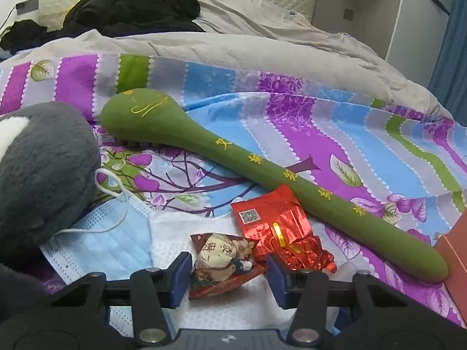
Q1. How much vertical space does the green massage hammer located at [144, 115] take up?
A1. ~4 cm

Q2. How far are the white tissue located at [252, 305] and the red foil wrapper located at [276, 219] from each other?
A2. ~8 cm

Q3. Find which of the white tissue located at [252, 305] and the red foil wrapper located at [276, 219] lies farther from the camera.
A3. the red foil wrapper

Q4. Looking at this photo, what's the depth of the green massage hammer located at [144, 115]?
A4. ~28 cm

